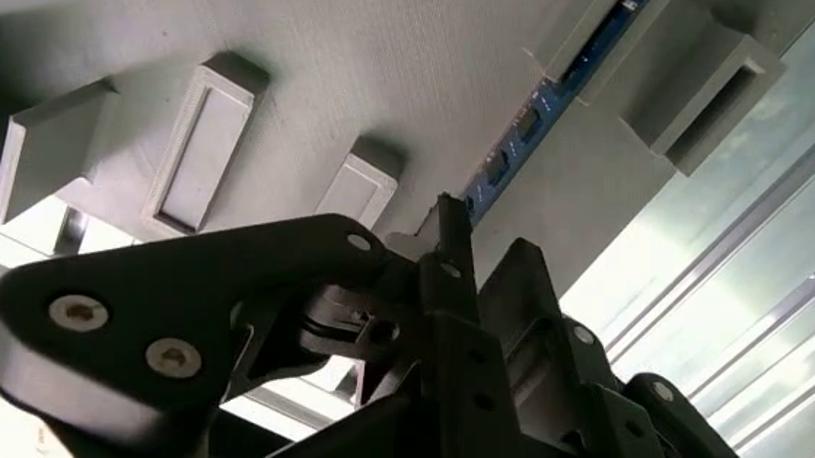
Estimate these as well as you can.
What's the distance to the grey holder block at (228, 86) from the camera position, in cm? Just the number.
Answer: 16.0
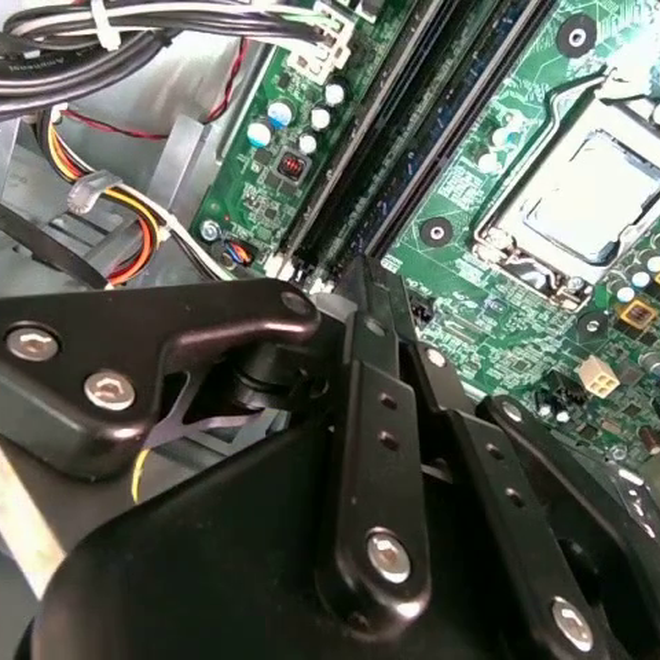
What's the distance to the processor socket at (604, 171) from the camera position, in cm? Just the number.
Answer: 18.1
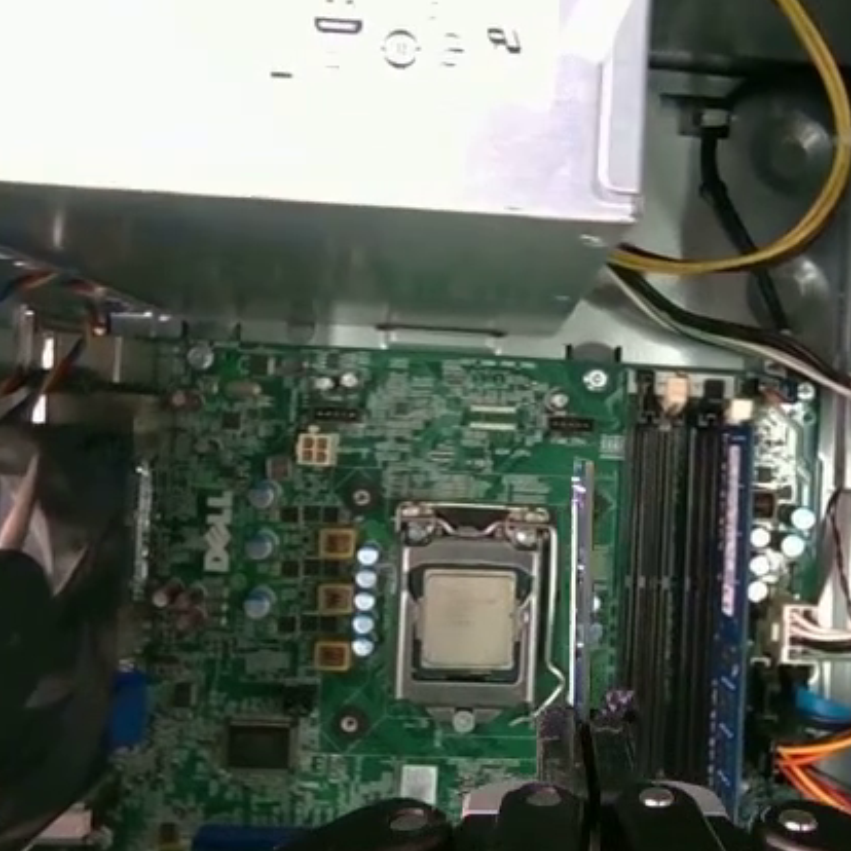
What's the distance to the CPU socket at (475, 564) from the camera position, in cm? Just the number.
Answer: 26.7
